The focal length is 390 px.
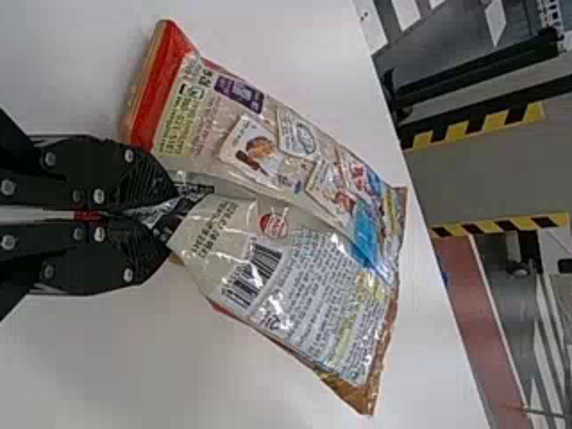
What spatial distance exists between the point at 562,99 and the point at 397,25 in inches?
51.65

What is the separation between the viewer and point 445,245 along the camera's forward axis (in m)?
3.071

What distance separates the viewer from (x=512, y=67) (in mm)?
1761

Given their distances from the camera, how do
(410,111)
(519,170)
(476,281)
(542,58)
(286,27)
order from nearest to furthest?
(286,27) → (542,58) → (519,170) → (410,111) → (476,281)

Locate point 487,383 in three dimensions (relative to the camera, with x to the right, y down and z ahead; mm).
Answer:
(1865, 1569, 3526)

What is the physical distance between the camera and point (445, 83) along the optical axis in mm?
1962

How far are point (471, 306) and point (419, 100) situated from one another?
7.049 feet

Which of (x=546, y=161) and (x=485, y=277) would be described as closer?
(x=546, y=161)

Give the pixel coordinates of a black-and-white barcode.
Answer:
[252, 274]

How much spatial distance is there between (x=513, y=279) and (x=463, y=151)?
325.4 cm

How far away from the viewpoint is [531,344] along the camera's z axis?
4.889 meters

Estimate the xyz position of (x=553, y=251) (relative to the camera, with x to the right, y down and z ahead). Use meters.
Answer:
(3.009, 0.414, 4.252)

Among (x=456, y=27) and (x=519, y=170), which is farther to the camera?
(x=456, y=27)

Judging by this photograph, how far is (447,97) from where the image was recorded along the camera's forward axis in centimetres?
233.7

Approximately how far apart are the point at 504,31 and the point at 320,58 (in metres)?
7.853

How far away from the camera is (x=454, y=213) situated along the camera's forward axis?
228.8 cm

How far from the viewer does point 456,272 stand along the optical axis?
319.3 cm

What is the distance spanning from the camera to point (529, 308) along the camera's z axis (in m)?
5.045
